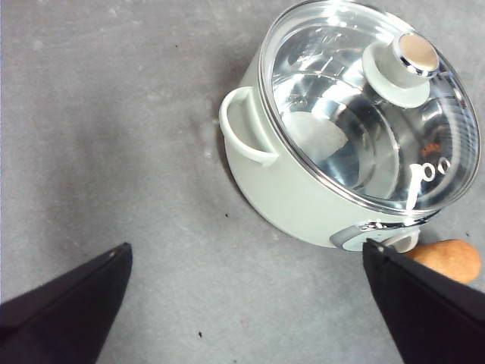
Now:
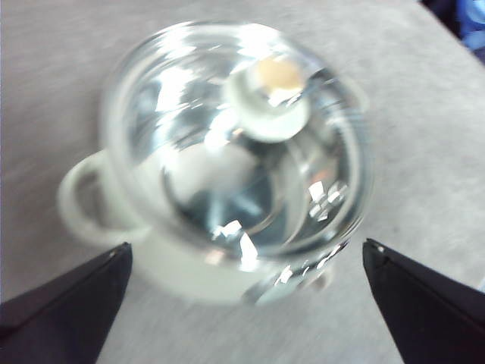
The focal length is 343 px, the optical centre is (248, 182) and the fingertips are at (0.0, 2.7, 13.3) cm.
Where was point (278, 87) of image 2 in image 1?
[413, 61]
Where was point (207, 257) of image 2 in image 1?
[323, 184]
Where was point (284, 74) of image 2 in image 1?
[423, 50]
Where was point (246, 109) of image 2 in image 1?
[378, 76]
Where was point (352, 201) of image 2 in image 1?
[450, 180]
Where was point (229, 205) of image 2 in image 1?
[324, 166]
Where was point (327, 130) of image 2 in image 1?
[430, 118]
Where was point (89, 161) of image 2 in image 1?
[241, 90]
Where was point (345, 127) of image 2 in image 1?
[451, 119]
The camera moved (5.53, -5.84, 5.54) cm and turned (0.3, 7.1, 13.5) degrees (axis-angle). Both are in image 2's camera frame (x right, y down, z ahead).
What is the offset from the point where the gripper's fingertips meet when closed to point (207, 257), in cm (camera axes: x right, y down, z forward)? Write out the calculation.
Same point in image 1: (323, 184)
Lens distortion: small
Corrected for the turn = (323, 184) rotated by (-0.3, -7.1, -13.5) degrees = (278, 173)
Shift in y = 173 - 257 = -84 px
Pixels from centre = 173 - 182 = -9 px
Depth = (focal length × move down - pixels from centre × move ahead) / shift = (343 × (-5.84) - (-9) × 5.54) / (-84) = (-2003.12 - (-49.86)) / (-84) = -1953.26 / (-84) = 23.3 cm
Right of the camera = (x - centre x) × depth / focal length = (207 - 248) × 23.3 / 343 = -2.8 cm
Down from the camera = (y - centre y) × depth / focal length = (257 - 182) × 23.3 / 343 = 5.1 cm
Offset = (right, down, depth) - fingertips = (-2.8, 5.1, 23.3) - (0.0, 2.7, 13.3) = (-2.8, 2.4, 10.0) cm
Would the fingertips close on that exact spot? no
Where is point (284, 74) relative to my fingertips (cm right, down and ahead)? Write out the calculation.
Same point in image 1: (423, 50)
Lens distortion: small
Corrected for the turn = (423, 50) rotated by (-0.3, -7.1, -13.5) degrees = (340, 28)
Shift in x = 340 - 284 = 56 px
Pixels from centre = 340 - 248 = 92 px
Depth = (focal length × move right - pixels from centre × move ahead) / shift = (343 × 5.53 - 92 × 5.54) / 56 = (1896.79 - 509.68) / 56 = 1387.11 / 56 = 24.8 cm
Right of the camera = (x - centre x) × depth / focal length = (284 - 248) × 24.8 / 343 = 2.6 cm
Down from the camera = (y - centre y) × depth / focal length = (74 - 182) × 24.8 / 343 = -7.8 cm
Offset = (right, down, depth) - fingertips = (2.6, -7.8, 24.8) - (0.0, 2.7, 13.3) = (2.6, -10.5, 11.5) cm
Would the fingertips close on that exact spot? no
